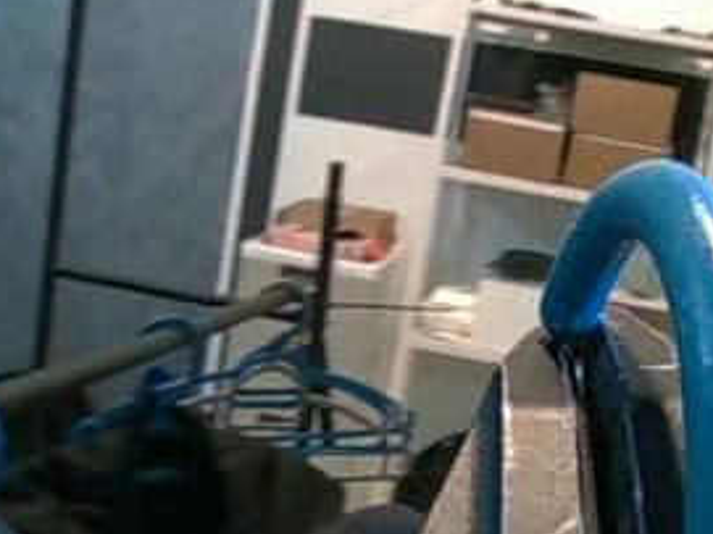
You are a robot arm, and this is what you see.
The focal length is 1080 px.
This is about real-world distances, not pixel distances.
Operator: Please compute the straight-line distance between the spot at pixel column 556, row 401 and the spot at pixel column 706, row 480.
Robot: I get 2.7 centimeters.
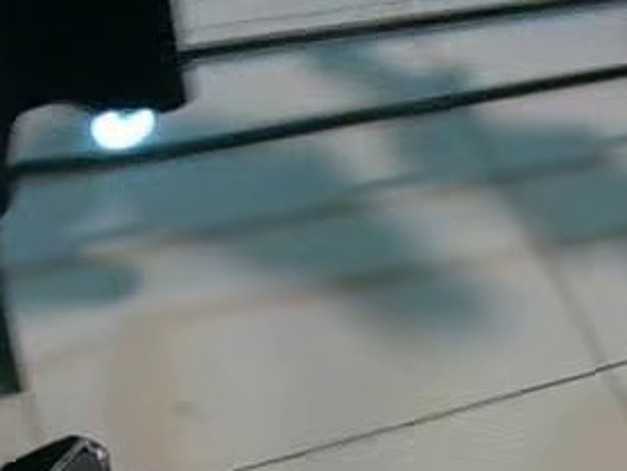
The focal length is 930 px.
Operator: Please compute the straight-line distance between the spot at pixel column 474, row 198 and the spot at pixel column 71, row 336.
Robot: I get 46.3 centimeters.
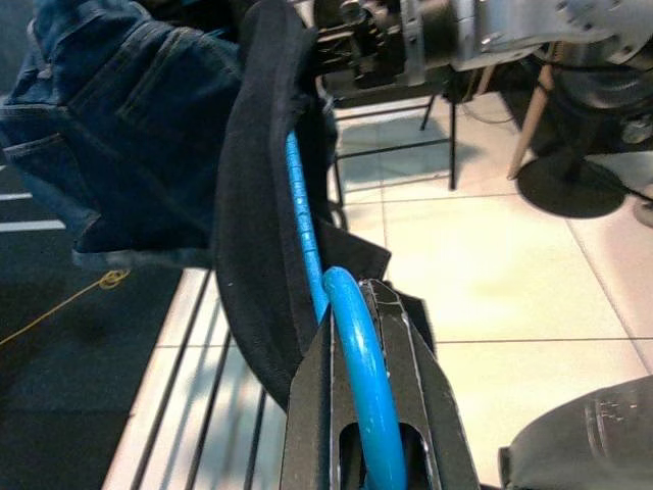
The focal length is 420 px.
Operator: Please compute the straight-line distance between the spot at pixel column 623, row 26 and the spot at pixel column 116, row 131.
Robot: I get 39.7 centimeters.
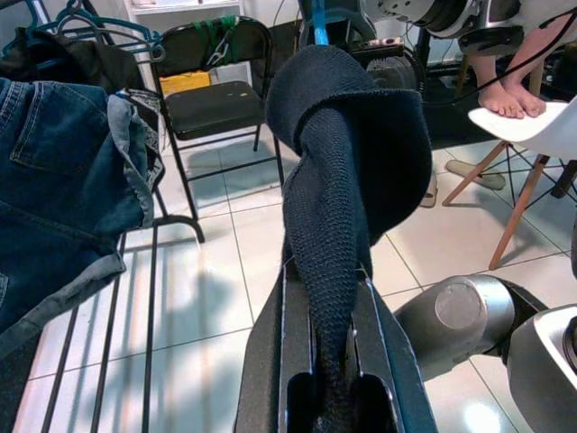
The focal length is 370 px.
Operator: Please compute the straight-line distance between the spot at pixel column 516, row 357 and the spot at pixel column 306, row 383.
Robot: I get 35.7 centimeters.
